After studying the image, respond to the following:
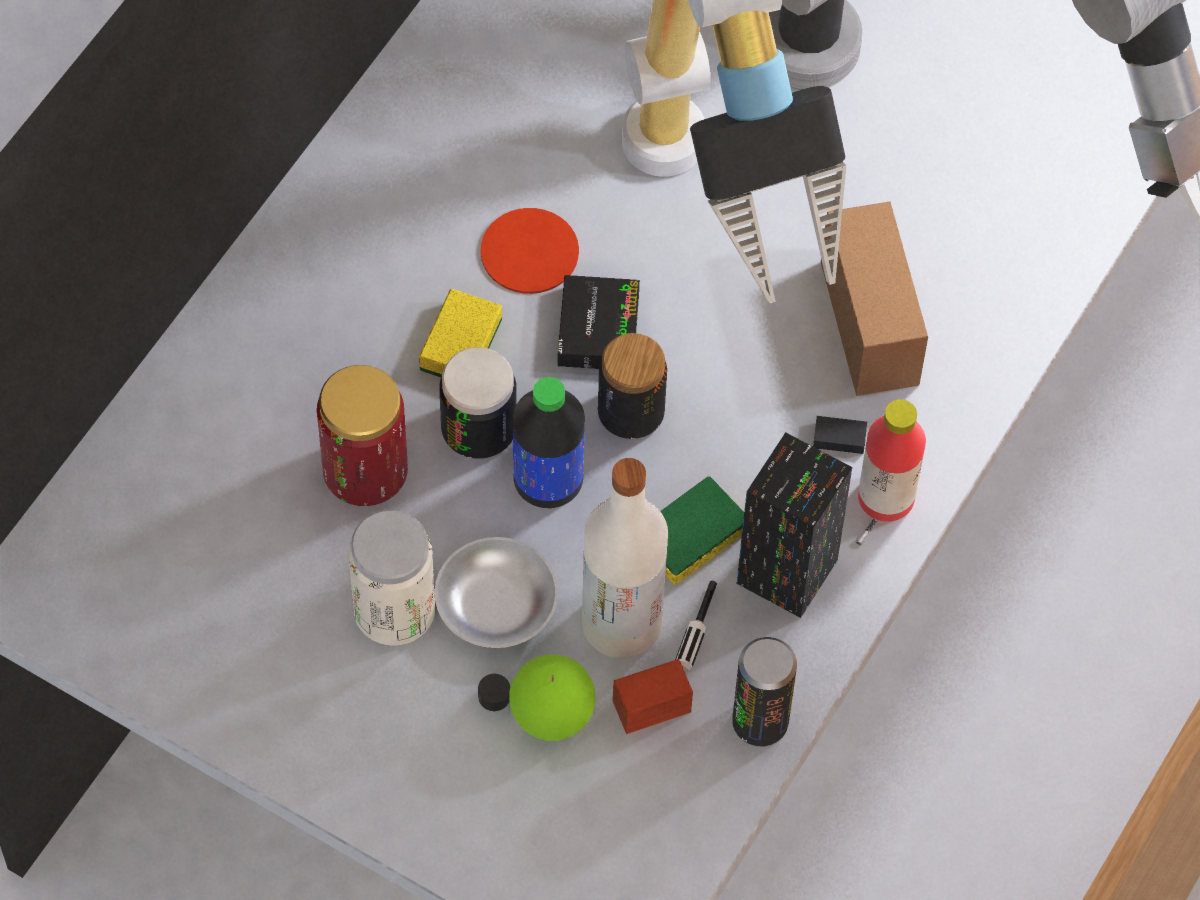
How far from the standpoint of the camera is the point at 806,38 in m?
3.820

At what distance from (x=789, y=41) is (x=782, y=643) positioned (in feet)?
2.400

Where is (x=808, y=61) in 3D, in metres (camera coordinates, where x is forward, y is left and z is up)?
(3.839, -0.213, 0.397)

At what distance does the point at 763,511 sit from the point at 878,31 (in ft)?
2.259

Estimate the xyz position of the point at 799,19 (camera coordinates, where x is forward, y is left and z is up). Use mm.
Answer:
(3797, -202, 435)

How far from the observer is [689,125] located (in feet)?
12.464

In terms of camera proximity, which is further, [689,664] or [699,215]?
[699,215]

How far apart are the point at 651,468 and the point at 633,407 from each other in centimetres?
7.7

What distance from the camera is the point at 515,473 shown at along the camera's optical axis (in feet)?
11.846

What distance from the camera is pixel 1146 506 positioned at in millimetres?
4369

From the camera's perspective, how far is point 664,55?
3633 mm

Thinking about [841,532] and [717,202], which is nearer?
[717,202]

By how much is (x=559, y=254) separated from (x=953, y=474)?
0.456 metres

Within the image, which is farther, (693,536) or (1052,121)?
(1052,121)

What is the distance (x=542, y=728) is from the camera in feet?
11.360

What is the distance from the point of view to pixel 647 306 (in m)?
3.737

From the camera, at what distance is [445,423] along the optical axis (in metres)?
3.619
